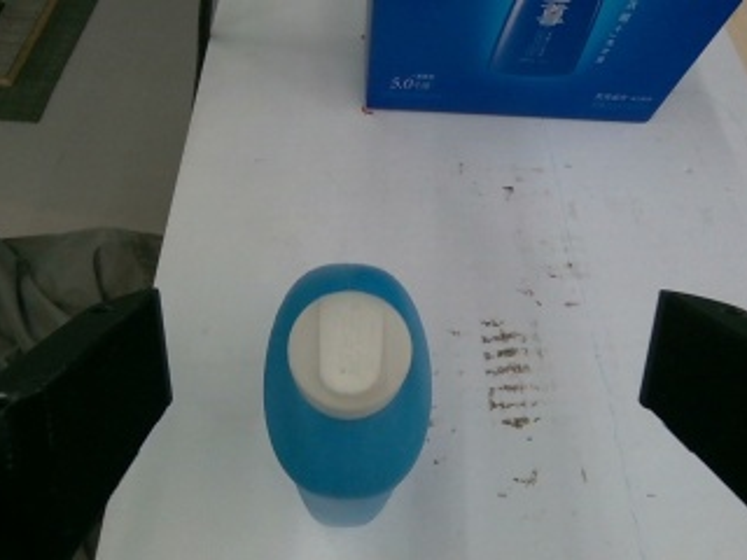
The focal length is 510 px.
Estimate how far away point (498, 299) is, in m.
0.352
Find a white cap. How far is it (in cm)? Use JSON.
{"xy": [348, 337], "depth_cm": 12.7}
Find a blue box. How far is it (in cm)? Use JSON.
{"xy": [573, 59], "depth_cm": 38.0}
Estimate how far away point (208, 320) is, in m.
0.338
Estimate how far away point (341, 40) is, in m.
0.471
